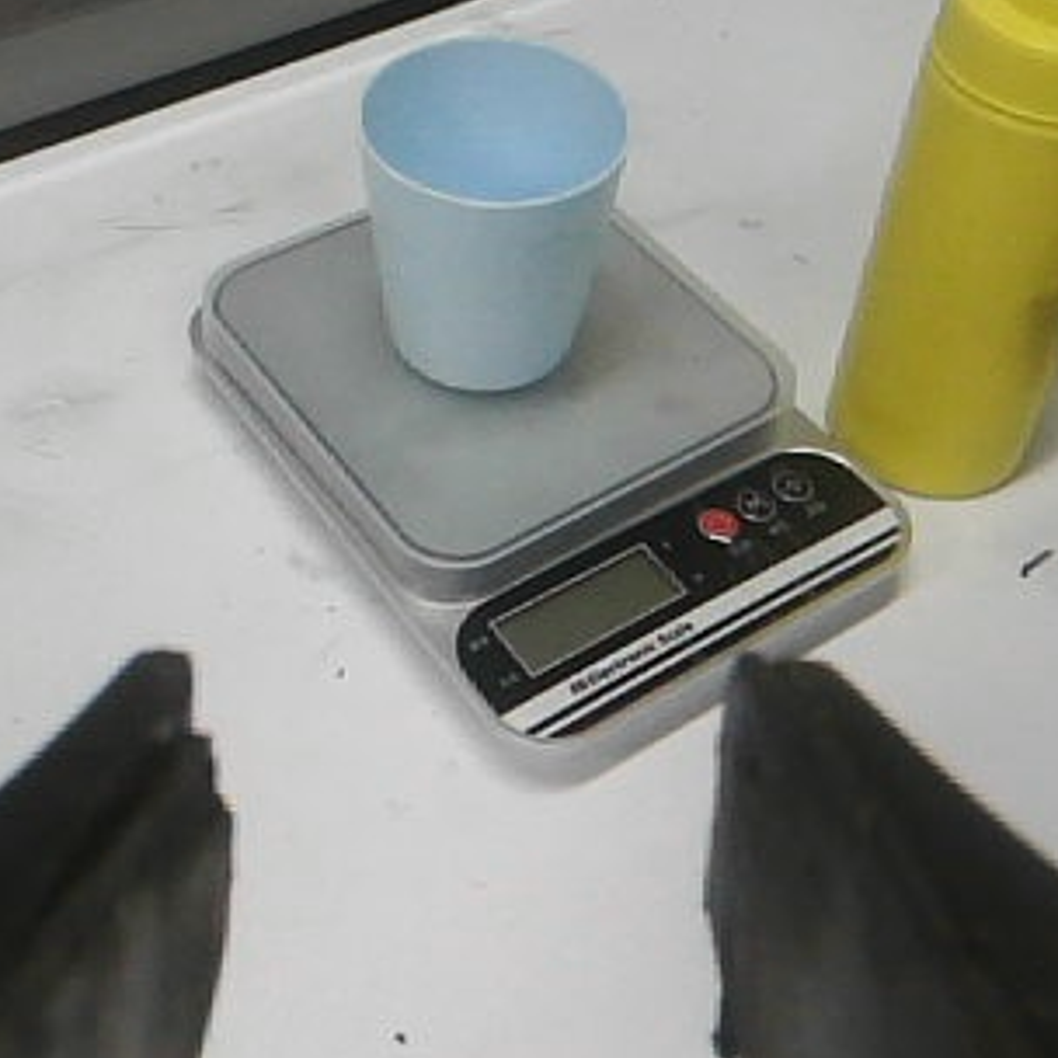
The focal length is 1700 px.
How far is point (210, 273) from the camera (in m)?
0.594
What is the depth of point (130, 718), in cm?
10.4
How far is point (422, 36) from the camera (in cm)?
70.5
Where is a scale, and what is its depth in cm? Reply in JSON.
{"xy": [600, 530], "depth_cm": 48.3}
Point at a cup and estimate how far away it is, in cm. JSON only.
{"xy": [492, 137], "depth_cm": 50.0}
